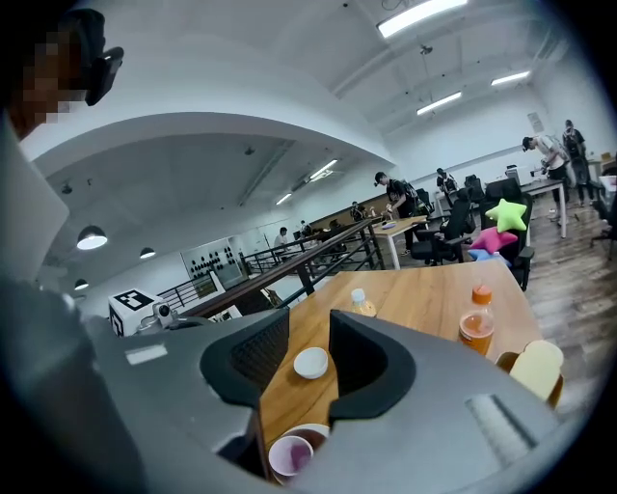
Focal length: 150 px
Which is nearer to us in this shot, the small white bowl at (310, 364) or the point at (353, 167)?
small white bowl at (310, 364)
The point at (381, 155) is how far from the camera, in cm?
299.0
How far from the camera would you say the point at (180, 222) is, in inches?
185.4
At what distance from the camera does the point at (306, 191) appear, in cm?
638.4
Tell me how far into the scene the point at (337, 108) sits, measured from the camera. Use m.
2.043
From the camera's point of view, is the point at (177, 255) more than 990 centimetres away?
no
